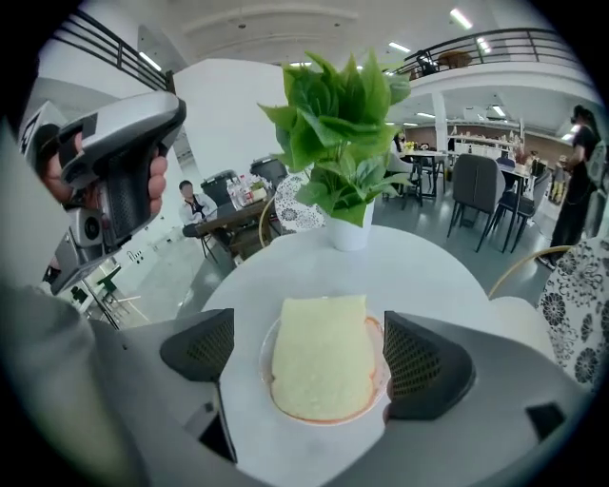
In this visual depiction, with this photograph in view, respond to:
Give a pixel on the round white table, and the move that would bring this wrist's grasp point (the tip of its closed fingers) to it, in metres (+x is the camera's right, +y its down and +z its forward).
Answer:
[410,275], offset (0.225, 0.019, 0.150)

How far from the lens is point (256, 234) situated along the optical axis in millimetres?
1458

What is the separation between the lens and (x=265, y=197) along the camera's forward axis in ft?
3.726

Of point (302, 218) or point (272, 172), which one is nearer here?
point (302, 218)

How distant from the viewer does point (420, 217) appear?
158.8cm

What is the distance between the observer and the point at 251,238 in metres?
1.393

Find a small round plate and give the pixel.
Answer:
(380, 367)

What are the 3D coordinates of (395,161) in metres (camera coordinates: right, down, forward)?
(1.160, -1.037, 1.546)

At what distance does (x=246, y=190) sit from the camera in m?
1.054

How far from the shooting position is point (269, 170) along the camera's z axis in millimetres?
2071

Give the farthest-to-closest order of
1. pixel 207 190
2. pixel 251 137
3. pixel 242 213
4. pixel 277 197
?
pixel 251 137 > pixel 207 190 > pixel 242 213 > pixel 277 197

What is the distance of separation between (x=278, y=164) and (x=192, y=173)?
374.6 centimetres

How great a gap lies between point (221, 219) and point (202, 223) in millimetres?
199

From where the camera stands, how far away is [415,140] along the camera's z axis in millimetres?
6453

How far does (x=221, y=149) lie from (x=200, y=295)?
94.43 inches

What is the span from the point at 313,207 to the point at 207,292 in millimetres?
1324

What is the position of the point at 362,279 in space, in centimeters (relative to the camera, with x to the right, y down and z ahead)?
(11.8, 8.1, 28.6)

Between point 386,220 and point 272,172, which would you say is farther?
point 272,172

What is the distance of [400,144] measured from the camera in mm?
2217
